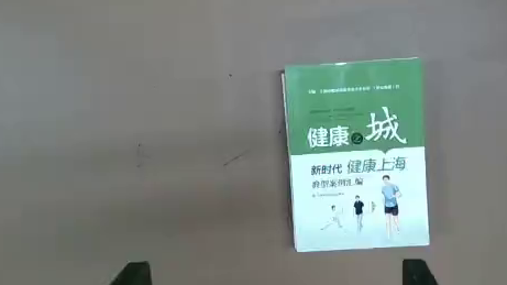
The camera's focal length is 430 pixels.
Tell me whether the jaws would still fall short of the book once pushed 20 cm along their axis. yep
I need to line up with the book. How far sideways? right: 7.1 cm
